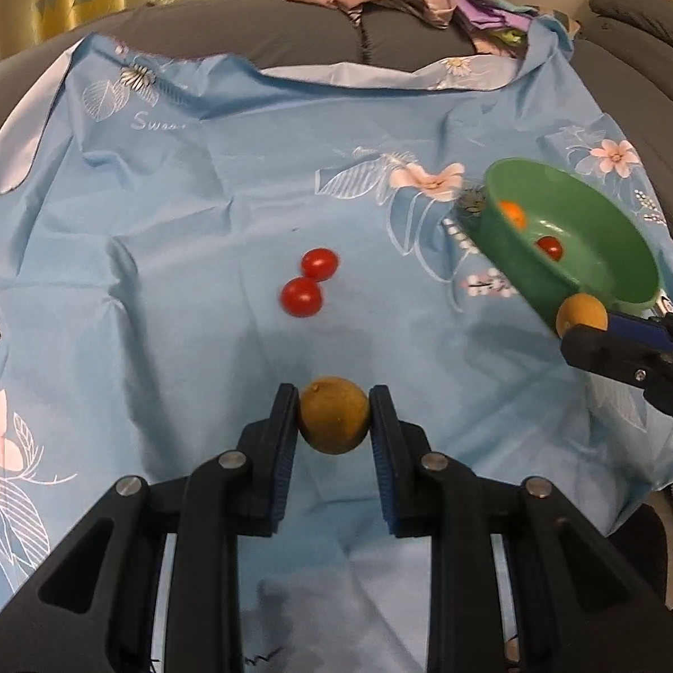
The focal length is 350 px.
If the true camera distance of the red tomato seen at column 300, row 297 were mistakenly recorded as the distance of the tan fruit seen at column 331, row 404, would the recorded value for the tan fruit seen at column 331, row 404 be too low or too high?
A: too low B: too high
B
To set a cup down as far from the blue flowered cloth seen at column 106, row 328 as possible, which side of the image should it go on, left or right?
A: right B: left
A
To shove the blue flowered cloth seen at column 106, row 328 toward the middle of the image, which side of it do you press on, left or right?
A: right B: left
B
